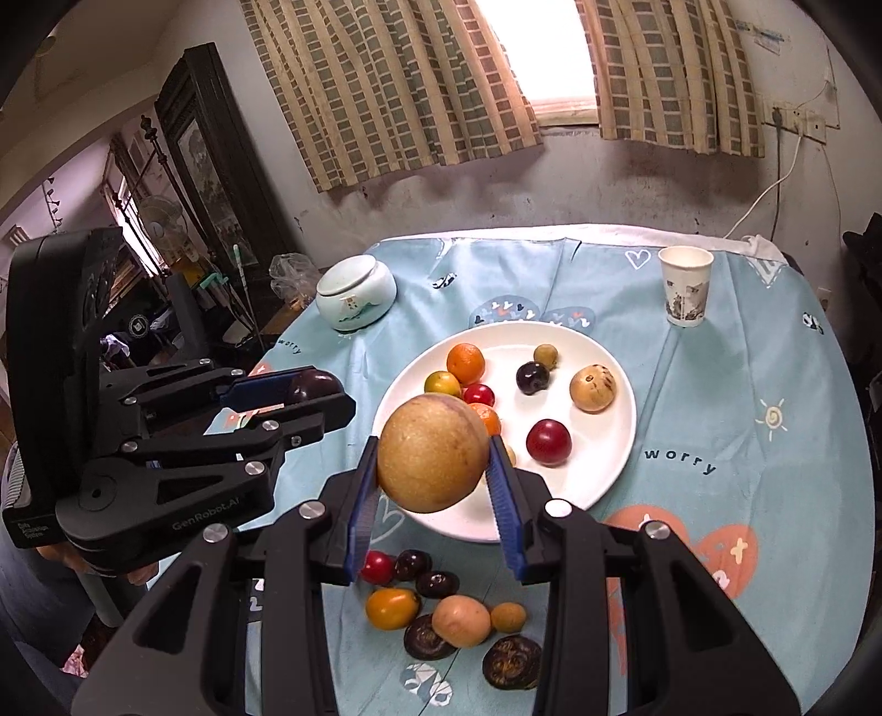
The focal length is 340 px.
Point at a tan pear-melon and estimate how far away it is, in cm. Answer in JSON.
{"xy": [433, 453], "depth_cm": 9.4}
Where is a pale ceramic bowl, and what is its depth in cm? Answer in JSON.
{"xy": [356, 292], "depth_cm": 49.7}
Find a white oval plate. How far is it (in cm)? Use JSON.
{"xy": [601, 438], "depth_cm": 27.5}
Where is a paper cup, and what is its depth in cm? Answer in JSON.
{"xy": [684, 264], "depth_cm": 28.5}
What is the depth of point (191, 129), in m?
1.021
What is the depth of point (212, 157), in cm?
109.4
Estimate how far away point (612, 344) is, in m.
0.352
